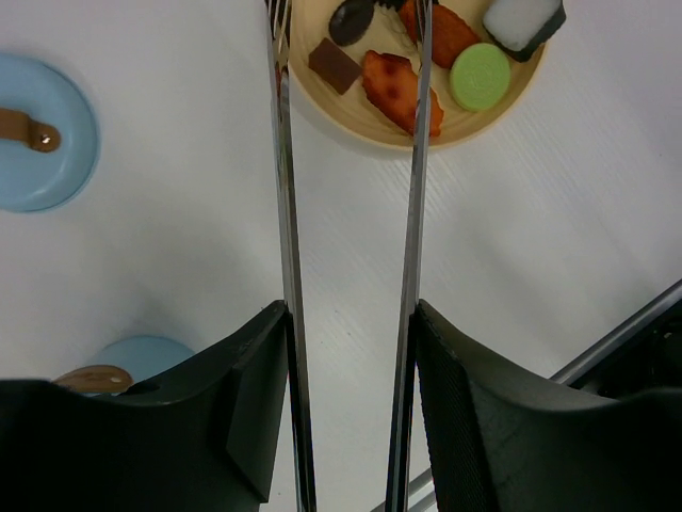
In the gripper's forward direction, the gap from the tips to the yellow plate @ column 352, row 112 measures 8 inches.
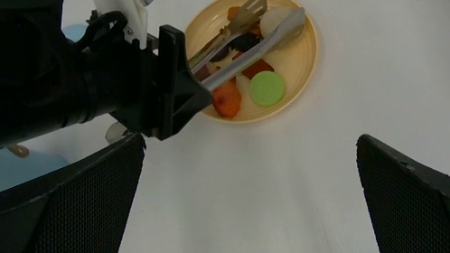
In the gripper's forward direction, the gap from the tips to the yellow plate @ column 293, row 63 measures 10 inches.
